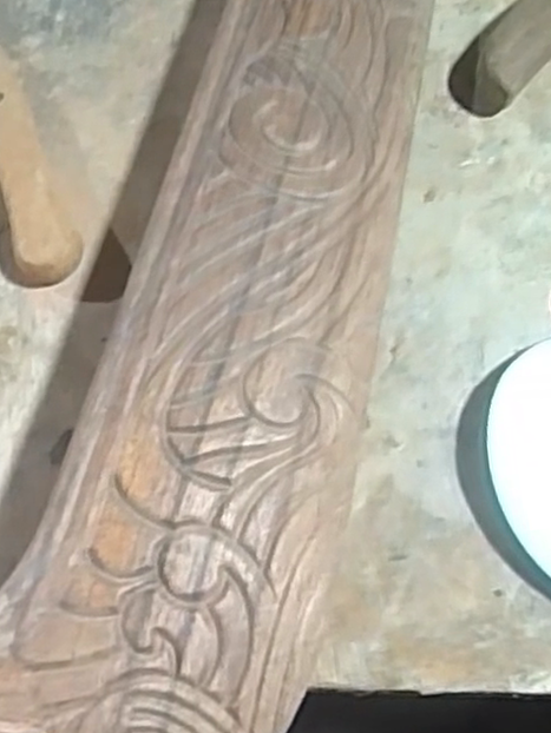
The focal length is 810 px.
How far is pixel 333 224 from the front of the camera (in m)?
0.341

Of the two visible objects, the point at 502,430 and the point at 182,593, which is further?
the point at 502,430

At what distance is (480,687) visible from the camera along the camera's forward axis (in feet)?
0.961

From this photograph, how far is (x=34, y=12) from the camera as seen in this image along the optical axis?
0.442 meters

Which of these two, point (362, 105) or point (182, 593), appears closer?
point (182, 593)

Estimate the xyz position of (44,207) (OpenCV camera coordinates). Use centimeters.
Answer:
(-10.5, -7.2, 36.5)

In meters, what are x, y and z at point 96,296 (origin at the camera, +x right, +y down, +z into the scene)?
(-0.080, -0.032, 0.363)

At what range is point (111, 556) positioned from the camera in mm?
275

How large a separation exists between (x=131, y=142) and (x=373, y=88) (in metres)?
0.123

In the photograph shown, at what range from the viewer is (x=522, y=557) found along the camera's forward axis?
1.015ft

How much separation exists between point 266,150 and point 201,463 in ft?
0.462

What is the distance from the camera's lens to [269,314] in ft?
1.045

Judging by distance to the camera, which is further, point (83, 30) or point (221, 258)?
point (83, 30)

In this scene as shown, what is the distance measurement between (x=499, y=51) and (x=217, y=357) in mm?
218

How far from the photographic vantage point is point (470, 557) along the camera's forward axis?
31.1 centimetres

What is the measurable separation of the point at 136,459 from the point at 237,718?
89 millimetres

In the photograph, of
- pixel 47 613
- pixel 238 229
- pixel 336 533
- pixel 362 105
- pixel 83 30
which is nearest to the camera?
pixel 47 613

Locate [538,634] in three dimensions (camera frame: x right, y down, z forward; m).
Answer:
(0.094, 0.095, 0.299)

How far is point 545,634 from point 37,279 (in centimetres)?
25.2

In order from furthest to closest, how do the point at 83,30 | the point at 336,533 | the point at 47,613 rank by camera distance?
the point at 83,30, the point at 336,533, the point at 47,613

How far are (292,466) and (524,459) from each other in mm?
95

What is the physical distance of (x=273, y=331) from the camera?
1.035 feet

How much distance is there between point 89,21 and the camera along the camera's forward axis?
43.8 cm
